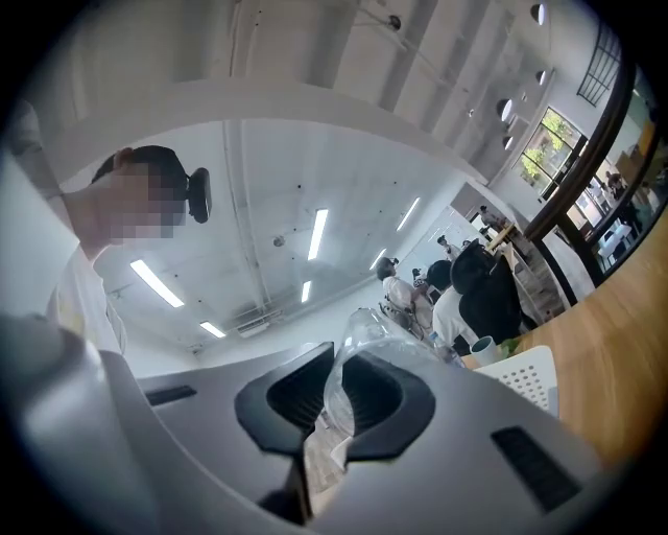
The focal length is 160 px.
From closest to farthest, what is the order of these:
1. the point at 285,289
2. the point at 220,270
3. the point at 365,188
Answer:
the point at 220,270, the point at 365,188, the point at 285,289

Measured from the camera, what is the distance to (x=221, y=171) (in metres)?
1.583

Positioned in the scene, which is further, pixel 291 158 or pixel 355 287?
pixel 355 287

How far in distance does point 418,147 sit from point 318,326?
5414 mm

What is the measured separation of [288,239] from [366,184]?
2.294 m

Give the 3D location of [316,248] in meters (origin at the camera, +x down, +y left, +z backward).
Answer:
(-0.308, 0.397, -2.984)

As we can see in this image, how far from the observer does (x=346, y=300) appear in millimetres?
6078

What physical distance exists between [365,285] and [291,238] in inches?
162.04

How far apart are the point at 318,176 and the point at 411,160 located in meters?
2.797

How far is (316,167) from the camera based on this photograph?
2.563 metres

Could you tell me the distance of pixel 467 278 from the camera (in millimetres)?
629

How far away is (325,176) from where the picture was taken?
2.805 m

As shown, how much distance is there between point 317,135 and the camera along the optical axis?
2.088 metres

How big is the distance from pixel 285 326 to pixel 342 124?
216.68 inches

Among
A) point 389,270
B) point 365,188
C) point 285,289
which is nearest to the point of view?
point 389,270

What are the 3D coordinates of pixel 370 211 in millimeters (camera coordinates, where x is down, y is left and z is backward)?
(-1555, -954, -4490)

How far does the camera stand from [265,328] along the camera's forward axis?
4.783 metres

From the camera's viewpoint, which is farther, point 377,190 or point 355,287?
point 355,287

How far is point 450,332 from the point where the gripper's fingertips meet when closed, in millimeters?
960

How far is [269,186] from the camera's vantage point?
2326 millimetres

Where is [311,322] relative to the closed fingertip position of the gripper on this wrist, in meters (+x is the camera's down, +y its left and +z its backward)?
(1.986, 0.908, -5.226)

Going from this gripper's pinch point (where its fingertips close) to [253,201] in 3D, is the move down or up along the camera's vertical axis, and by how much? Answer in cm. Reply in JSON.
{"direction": "up", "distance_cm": 109.4}

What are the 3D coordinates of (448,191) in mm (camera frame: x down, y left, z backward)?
(-2198, -3350, -3982)

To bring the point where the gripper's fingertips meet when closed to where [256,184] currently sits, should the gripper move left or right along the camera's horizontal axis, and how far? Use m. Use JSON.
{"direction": "left", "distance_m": 1.257}

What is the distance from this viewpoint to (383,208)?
4.759 meters

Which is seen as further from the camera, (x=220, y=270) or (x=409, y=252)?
(x=409, y=252)

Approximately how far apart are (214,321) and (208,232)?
2988 mm
